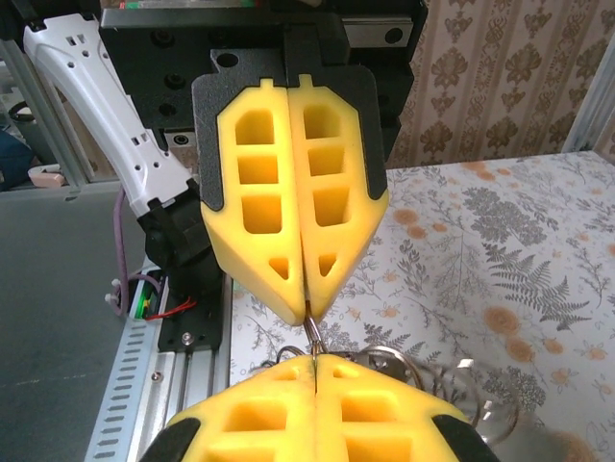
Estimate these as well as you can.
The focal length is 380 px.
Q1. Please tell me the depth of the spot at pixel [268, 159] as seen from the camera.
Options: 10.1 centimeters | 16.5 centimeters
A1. 10.1 centimeters

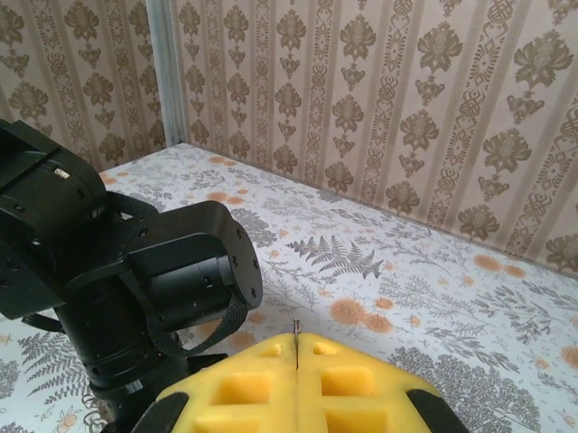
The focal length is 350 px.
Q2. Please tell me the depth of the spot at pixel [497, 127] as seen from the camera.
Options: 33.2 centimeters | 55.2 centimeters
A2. 55.2 centimeters

